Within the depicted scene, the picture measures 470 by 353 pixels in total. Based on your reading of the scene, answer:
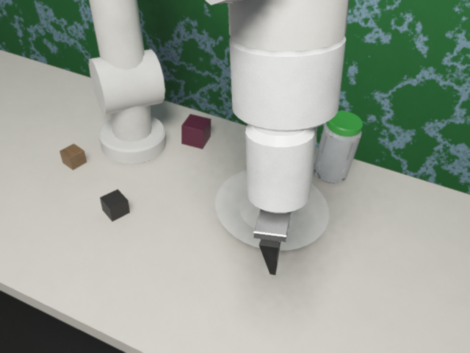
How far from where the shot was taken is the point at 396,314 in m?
0.58

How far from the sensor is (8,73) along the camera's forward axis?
0.98 m

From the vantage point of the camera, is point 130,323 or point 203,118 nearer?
point 130,323

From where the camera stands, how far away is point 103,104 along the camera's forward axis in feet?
2.28

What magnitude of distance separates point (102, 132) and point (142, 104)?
115 mm

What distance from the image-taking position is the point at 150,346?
0.52m

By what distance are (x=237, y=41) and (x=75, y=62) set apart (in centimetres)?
136.9

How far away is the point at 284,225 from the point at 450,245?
1.682 feet

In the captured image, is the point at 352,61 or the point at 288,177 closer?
the point at 288,177

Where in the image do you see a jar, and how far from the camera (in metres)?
[338, 147], 0.711 metres

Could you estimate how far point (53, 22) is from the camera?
54.64 inches

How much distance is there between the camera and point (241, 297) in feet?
1.91

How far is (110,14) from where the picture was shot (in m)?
0.63

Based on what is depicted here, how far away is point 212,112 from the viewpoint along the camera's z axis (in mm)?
1346

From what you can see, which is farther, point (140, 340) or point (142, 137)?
point (142, 137)

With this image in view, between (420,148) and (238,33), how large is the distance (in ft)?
3.33

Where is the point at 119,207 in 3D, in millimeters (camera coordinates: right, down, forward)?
(-182, 48, 657)

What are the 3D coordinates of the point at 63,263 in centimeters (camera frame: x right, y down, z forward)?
(-24.7, 12.5, 60.2)
